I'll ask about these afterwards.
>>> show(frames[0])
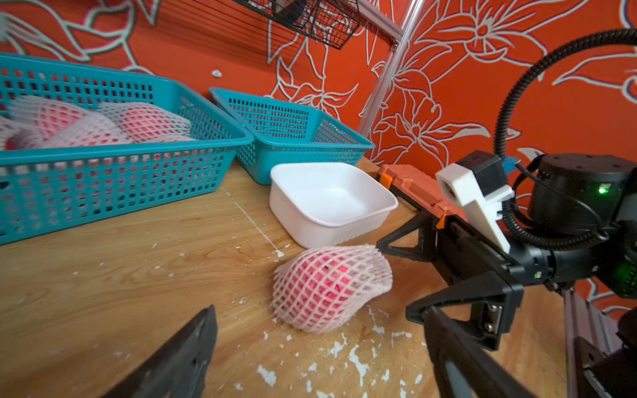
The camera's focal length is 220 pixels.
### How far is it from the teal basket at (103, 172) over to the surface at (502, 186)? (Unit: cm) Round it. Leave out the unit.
38

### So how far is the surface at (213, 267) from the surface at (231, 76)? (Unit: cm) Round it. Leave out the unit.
44

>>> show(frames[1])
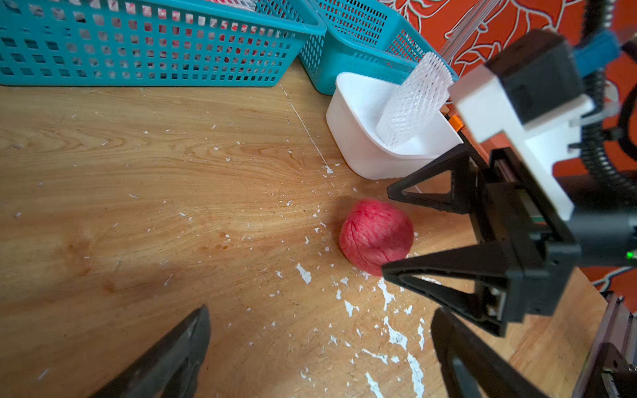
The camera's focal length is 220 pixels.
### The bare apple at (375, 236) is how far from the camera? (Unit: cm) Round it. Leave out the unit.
22

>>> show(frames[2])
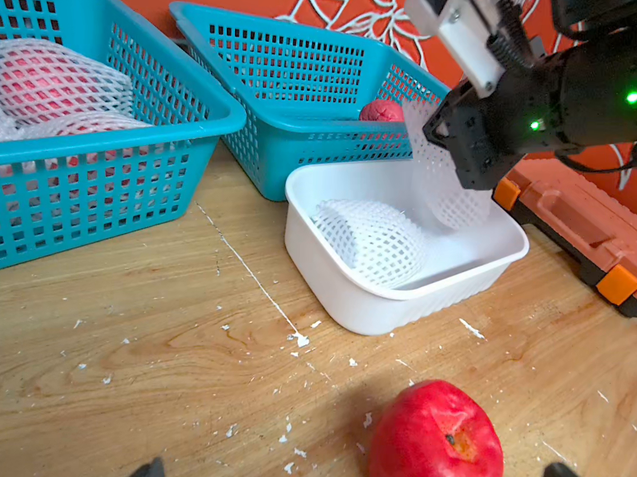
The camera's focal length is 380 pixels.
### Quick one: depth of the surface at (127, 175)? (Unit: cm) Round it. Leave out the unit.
29

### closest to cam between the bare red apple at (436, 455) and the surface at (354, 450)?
bare red apple at (436, 455)

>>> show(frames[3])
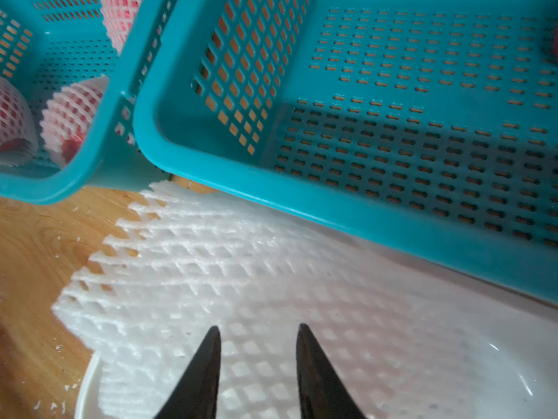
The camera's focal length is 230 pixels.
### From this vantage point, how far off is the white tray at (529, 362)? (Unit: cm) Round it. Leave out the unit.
14

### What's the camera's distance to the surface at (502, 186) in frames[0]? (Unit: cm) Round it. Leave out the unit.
19

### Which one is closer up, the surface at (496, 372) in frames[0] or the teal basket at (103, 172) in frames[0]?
surface at (496, 372) in frames[0]

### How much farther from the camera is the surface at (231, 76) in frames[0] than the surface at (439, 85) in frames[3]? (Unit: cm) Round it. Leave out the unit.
33

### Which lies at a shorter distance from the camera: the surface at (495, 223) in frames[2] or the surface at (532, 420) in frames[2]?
surface at (532, 420) in frames[2]

